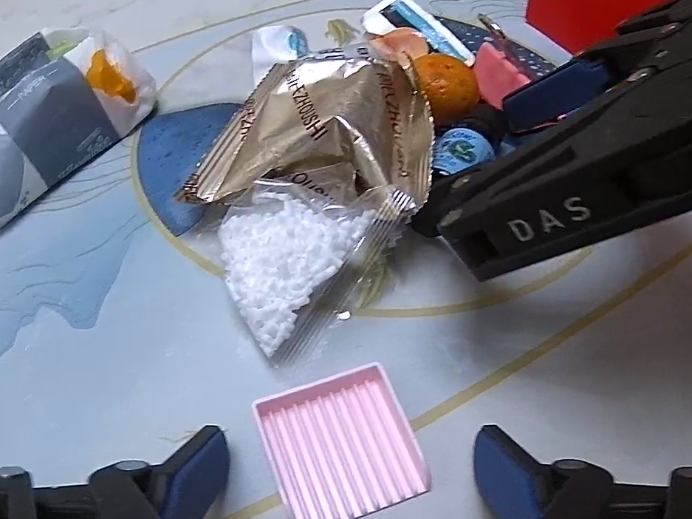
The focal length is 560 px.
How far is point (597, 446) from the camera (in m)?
0.165
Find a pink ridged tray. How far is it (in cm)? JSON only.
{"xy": [338, 438], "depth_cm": 16.5}
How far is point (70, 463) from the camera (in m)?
0.160
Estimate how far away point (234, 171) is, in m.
0.205
